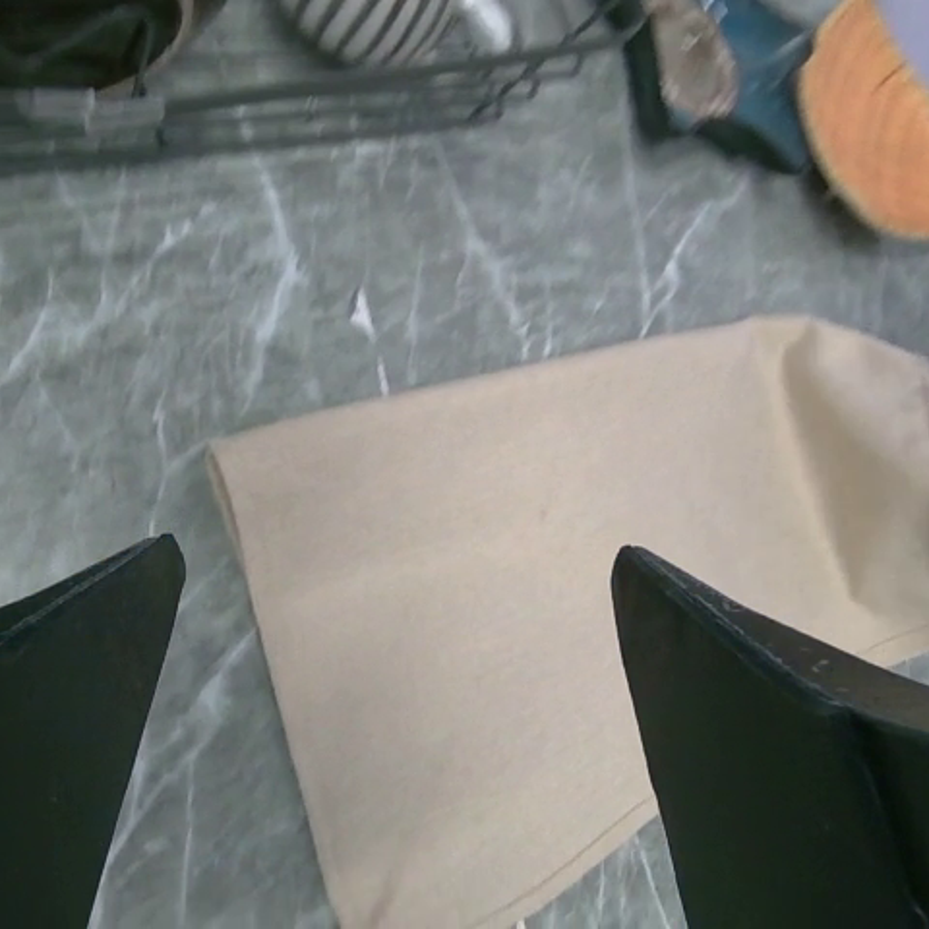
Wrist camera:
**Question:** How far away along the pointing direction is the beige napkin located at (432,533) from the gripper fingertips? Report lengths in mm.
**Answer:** 128 millimeters

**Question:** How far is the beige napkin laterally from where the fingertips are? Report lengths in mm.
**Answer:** 9 millimeters to the right

